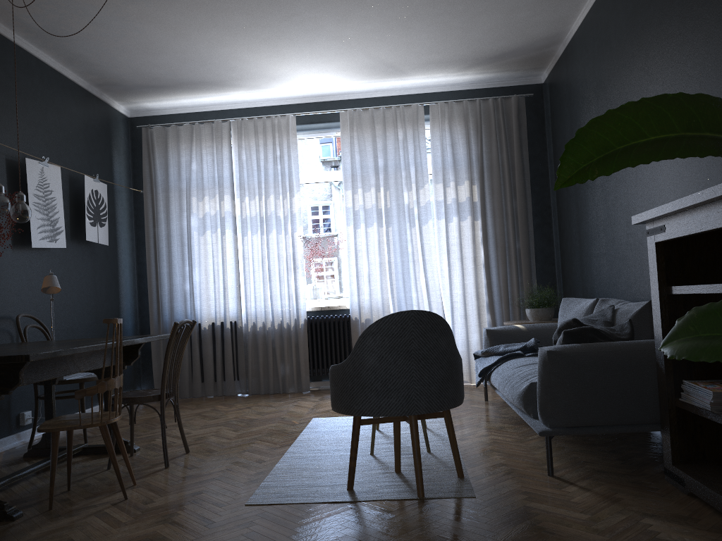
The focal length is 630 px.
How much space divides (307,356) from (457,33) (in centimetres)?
326

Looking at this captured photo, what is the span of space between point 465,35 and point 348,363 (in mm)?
3487

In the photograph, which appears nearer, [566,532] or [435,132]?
[566,532]

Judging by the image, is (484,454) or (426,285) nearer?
(484,454)

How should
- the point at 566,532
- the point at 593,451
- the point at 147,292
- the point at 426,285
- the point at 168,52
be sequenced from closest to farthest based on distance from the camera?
the point at 566,532 < the point at 593,451 < the point at 168,52 < the point at 426,285 < the point at 147,292

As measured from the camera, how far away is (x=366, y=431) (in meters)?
4.12

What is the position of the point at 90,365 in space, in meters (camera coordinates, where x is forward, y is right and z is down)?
(3.52, -1.52, 0.48)

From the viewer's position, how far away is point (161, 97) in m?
6.19

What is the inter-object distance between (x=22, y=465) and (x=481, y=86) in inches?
203

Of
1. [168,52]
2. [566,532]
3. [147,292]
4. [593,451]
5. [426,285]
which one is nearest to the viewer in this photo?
[566,532]

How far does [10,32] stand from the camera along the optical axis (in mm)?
4577

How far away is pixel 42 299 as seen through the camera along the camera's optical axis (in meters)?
4.83

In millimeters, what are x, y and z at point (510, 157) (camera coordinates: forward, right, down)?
(6134, 1470, -1208)

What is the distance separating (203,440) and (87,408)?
1804 millimetres

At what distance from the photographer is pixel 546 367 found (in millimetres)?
2872

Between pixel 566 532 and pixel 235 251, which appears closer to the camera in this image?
pixel 566 532

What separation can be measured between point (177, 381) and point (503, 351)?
7.35 feet

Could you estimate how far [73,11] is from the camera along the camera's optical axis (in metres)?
4.36

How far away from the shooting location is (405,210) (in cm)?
616

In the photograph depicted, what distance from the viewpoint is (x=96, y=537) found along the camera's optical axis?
8.00 ft

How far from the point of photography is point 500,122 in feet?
20.1

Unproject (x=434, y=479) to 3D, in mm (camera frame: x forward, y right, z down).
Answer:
(2940, 347, 936)

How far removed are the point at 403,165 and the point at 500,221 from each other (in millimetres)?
1095
